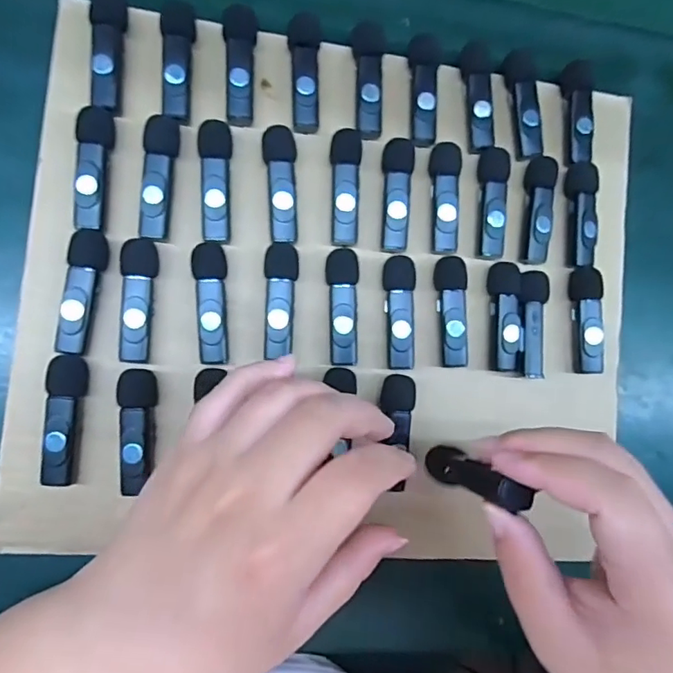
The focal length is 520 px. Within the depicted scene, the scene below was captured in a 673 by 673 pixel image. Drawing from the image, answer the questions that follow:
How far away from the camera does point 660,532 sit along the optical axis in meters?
0.18

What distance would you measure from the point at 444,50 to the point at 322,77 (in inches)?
2.96

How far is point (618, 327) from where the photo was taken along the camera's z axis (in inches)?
13.17

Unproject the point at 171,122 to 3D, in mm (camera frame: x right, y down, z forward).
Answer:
(-90, -116, 284)

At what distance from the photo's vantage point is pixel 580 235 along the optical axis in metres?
0.32

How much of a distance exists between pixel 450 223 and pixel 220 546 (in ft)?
0.71

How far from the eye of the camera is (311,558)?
0.562ft

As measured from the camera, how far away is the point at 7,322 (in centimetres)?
27.6

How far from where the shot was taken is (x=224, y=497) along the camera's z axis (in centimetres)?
18.0

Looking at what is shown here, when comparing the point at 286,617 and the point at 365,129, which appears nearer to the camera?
the point at 286,617

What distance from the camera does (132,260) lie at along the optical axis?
0.898ft

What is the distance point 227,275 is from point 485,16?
0.25m

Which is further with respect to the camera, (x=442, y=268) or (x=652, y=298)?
(x=652, y=298)

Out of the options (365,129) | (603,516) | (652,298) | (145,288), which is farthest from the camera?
(652,298)

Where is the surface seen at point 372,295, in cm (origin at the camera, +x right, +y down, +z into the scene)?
(2.1, -2.4, 30.3)

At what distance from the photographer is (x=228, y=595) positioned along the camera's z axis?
0.17m

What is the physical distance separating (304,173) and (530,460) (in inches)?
7.93

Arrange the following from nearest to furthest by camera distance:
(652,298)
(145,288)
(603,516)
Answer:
(603,516) → (145,288) → (652,298)

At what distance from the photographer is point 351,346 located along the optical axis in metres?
0.29

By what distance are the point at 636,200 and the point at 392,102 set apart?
0.17 metres

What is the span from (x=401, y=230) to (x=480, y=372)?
0.322ft

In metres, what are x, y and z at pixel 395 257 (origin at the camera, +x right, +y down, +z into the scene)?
(0.034, -0.046, 0.301)

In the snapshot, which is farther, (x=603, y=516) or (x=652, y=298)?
(x=652, y=298)
